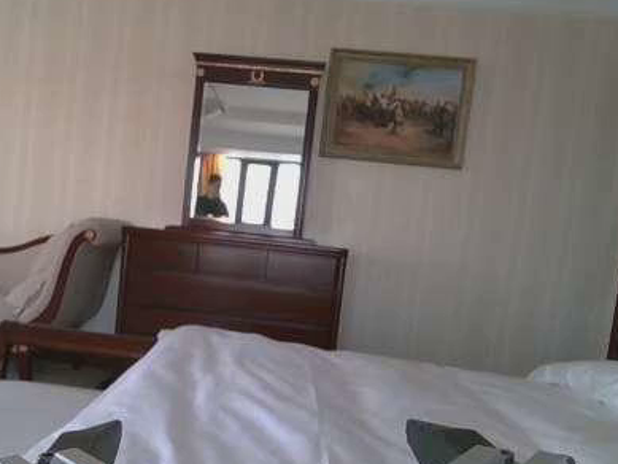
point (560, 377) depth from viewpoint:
1710 mm
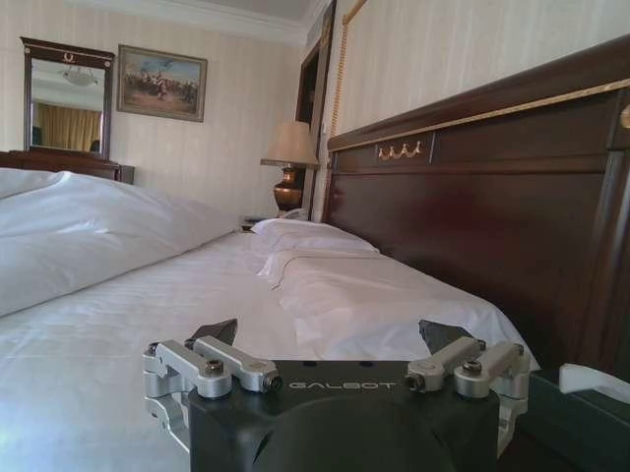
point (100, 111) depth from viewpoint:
3597 mm
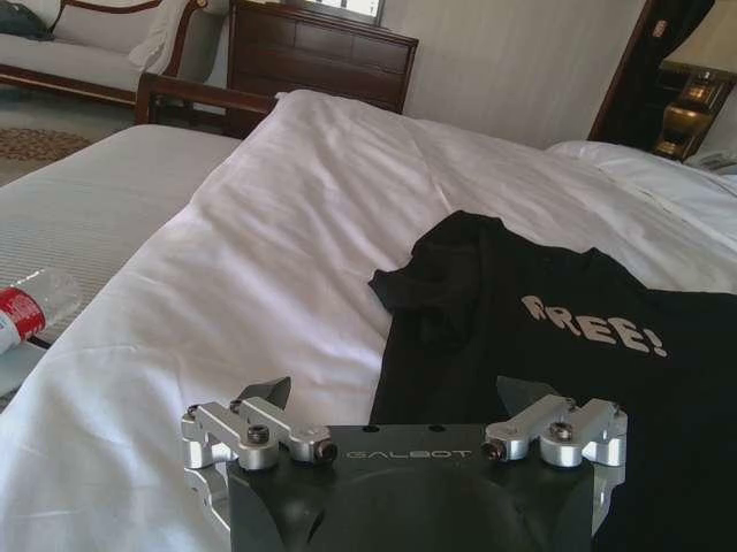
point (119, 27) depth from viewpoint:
3009 mm
